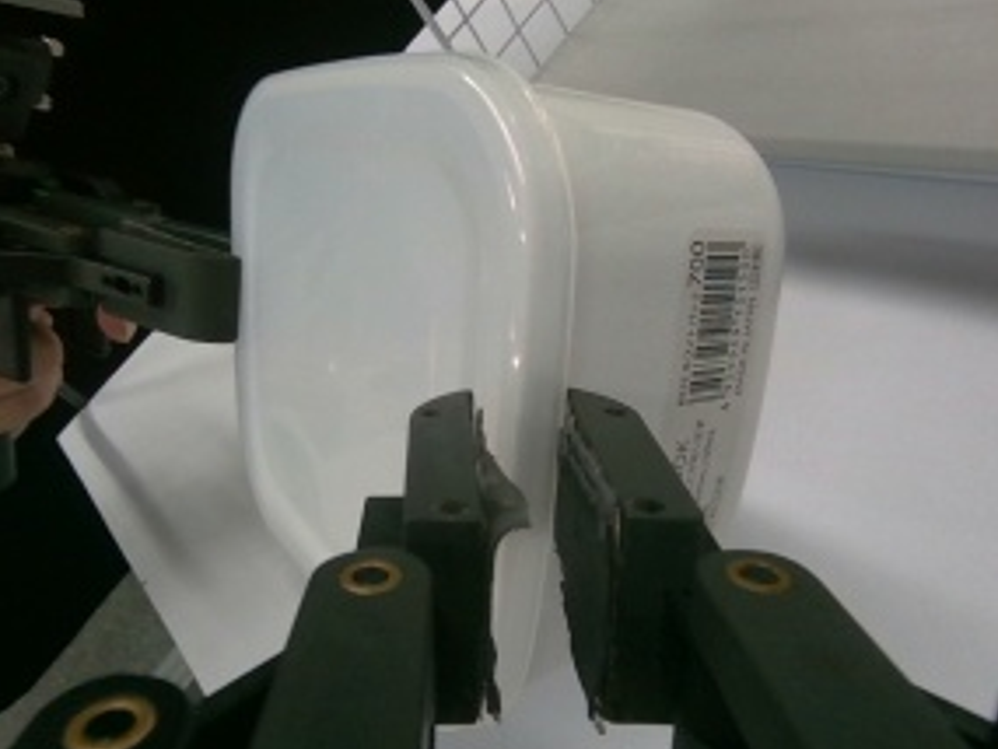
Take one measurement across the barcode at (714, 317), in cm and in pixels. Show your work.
Real size: about 3.2 cm
Opposite edges: (709, 402), (720, 241)
Apparent size = sqrt((720 - 709)^2 + (402 - 241)^2) = 161 px
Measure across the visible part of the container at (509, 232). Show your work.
Real size: about 13.2 cm
Opposite edges: (244, 340), (755, 420)
Apparent size = sqrt((755 - 244)^2 + (420 - 340)^2) = 517 px
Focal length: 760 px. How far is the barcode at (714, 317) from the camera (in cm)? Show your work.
Distance = focal length * real size / apparent size = 760 * 3.2 / 161 = 15.1 cm
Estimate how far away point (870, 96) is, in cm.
26.4
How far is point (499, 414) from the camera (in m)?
0.11
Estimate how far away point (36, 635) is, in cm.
131.2
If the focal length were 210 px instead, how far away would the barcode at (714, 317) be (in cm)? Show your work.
Distance = focal length * real size / apparent size = 210 * 3.2 / 161 = 4.2 cm
